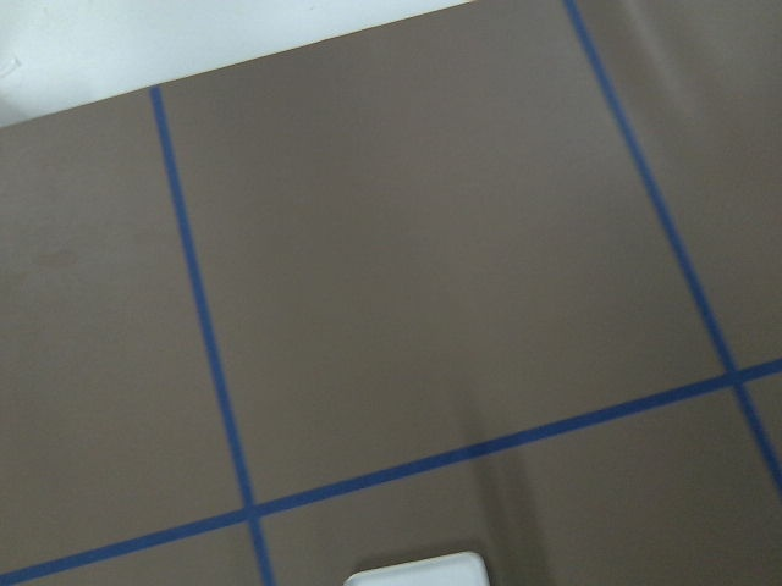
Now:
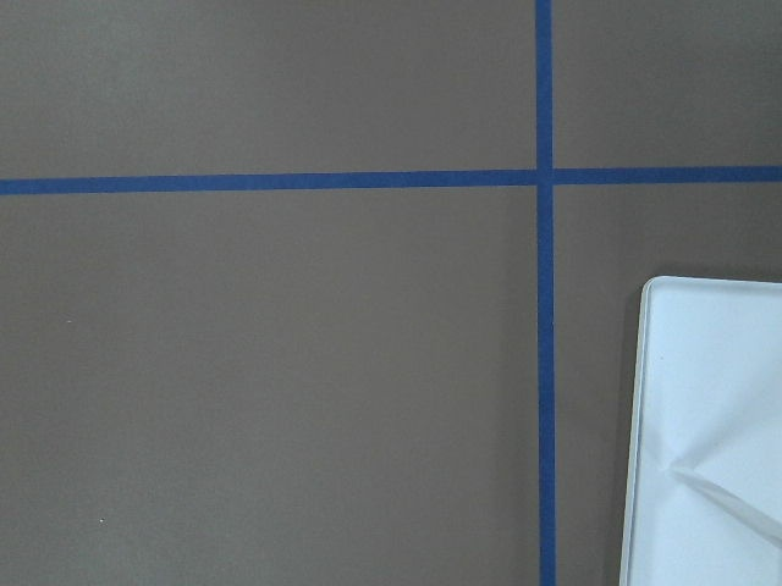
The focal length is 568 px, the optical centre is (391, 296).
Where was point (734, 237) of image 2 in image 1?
[407, 524]
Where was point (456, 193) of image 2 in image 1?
[187, 543]
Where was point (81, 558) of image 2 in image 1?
out of view
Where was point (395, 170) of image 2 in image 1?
[137, 536]
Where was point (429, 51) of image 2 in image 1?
[147, 436]
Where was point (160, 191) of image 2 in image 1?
out of view
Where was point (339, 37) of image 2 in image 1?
[79, 441]
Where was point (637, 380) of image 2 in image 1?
out of view
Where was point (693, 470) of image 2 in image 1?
out of view
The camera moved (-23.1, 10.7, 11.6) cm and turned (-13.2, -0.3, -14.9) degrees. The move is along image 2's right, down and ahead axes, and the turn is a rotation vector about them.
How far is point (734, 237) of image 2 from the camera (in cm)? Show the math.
In image 1: (407, 524)
Lens distortion: small
With the camera's turn undone = (407, 524) rotated by (13.2, 0.3, 14.9) degrees = (370, 381)
Shift in x = 370 - 734 = -364 px
Pixels from centre = 370 - 391 = -21 px
Depth = (focal length · move right - pixels from centre · move ahead) / shift = (568 · (-23.1) - (-21) · 11.6) / (-364) = (-13120.8 - (-243.6)) / (-364) = -12877.2 / (-364) = 35.4 cm
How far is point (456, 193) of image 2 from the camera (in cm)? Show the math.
In image 1: (187, 543)
Lens distortion: small
With the camera's turn undone = (187, 543) rotated by (13.2, 0.3, 14.9) degrees = (165, 345)
Shift in x = 165 - 456 = -291 px
Pixels from centre = 165 - 391 = -226 px
Depth = (focal length · move right - pixels from centre · move ahead) / shift = (568 · (-23.1) - (-226) · 11.6) / (-291) = (-13120.8 - (-2621.6)) / (-291) = -10499.2 / (-291) = 36.1 cm
